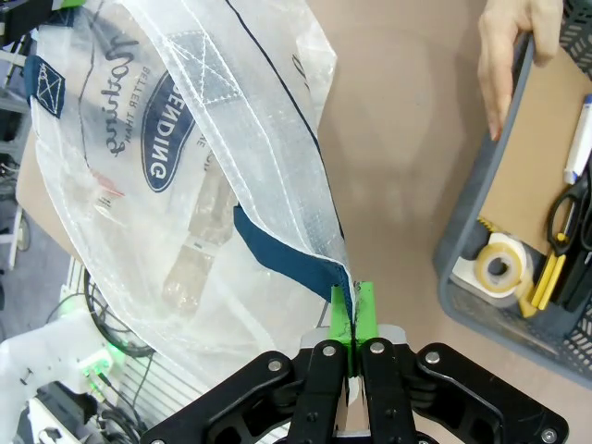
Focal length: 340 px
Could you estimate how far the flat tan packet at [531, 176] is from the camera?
Close to 11.6 in.
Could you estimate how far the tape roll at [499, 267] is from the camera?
Close to 11.7 in.
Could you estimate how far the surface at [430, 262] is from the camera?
Close to 12.8 in.
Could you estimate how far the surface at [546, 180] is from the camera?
Close to 11.4 in.
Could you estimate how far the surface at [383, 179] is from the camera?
Close to 13.4 in.
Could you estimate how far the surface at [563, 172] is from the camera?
Close to 11.1 in.
